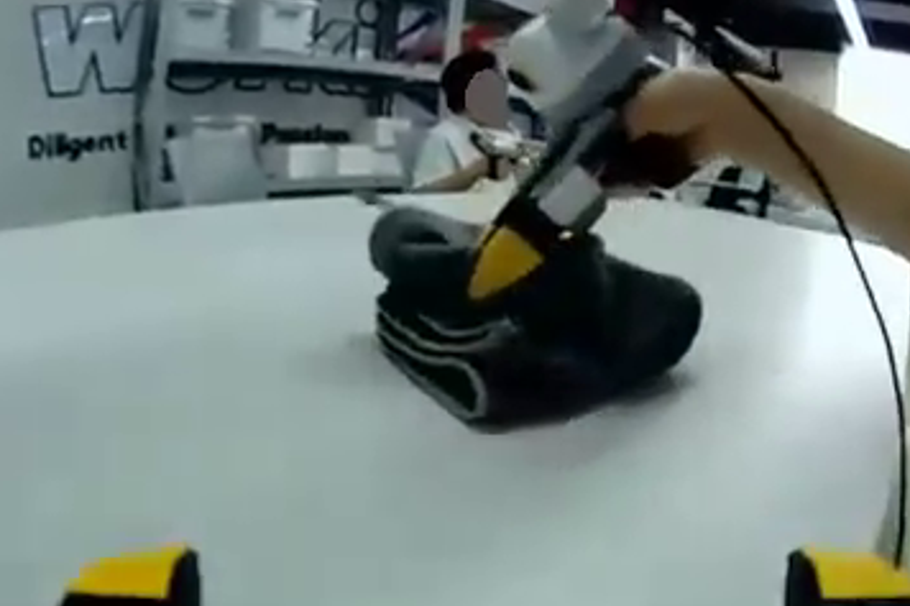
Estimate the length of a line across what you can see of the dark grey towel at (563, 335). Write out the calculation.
True size: about 20.6 cm
Opposite edges: (378, 306), (684, 354)
Size in the image = sqrt((684 - 378)^2 + (354 - 306)^2) = 310 px
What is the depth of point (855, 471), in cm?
24.6
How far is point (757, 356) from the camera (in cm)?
41.3
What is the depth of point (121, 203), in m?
2.023
